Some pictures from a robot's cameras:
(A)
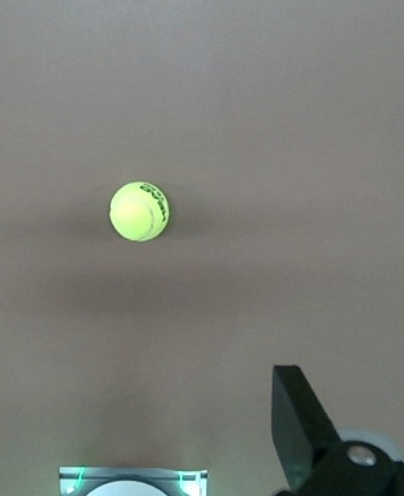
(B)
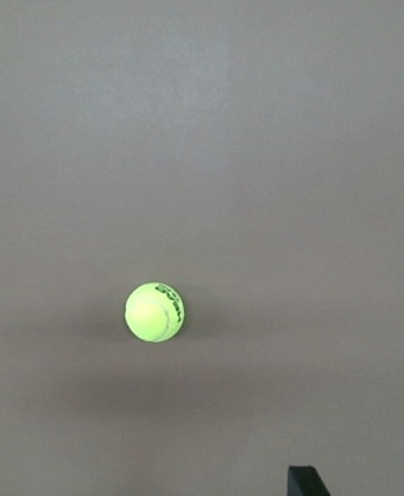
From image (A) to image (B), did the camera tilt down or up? Up.
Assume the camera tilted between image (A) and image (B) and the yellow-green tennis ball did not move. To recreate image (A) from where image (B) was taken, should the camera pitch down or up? Down.
